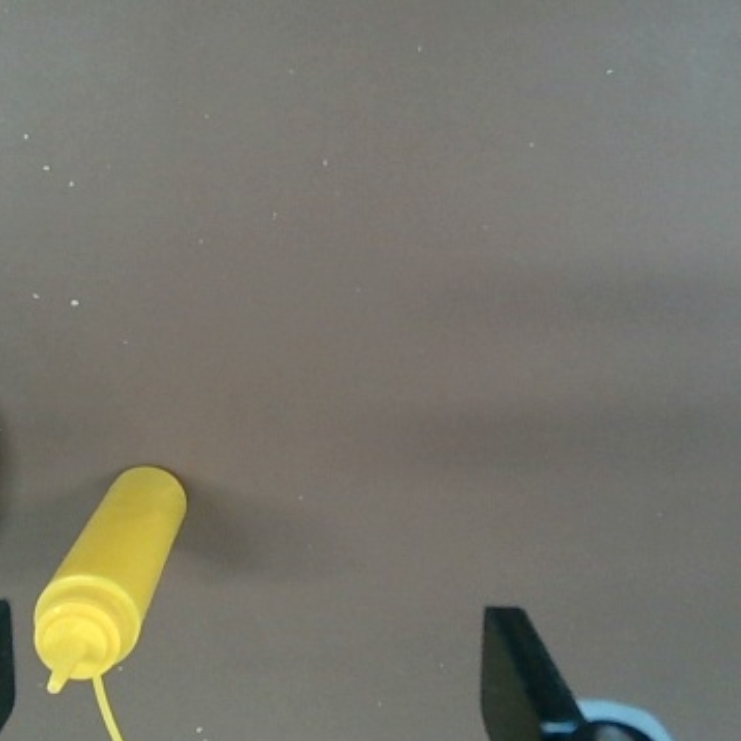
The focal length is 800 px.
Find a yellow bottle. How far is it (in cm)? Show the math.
Pixel: (92, 603)
Opposite edges: (36, 606), (142, 623)
Apparent size = √((142 − 36)² + (623 − 606)²) = 107 px
Real size ≈ 4.8 cm
Distance from the camera = focal length × real size / apparent size = 800 × 4.8 / 107 = 35.9 cm
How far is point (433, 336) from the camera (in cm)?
45.9
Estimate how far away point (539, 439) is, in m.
0.472
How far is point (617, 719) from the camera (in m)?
0.107
